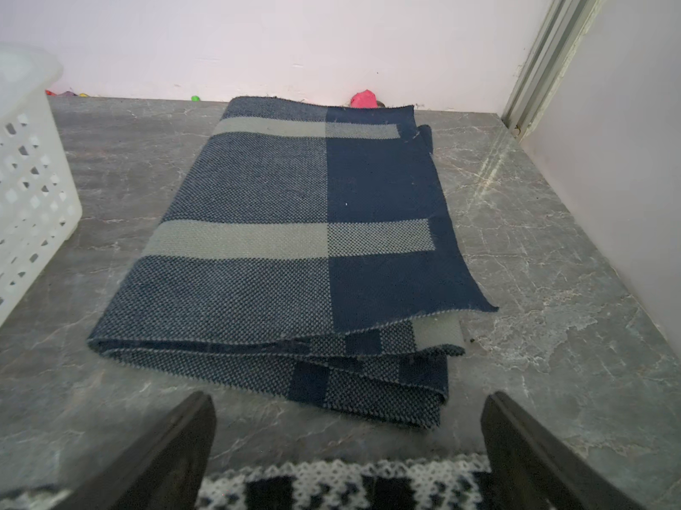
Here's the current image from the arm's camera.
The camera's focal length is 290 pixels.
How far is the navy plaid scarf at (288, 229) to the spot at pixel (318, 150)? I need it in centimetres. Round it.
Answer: about 10cm
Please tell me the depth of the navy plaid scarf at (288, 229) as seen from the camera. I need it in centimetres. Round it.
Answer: about 21cm
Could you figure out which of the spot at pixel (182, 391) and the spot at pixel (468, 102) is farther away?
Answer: the spot at pixel (468, 102)
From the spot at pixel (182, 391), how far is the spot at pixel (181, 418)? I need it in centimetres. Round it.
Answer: about 10cm
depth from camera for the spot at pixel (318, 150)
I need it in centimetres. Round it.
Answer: about 28cm
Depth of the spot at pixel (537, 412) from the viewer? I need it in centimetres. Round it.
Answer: about 17cm
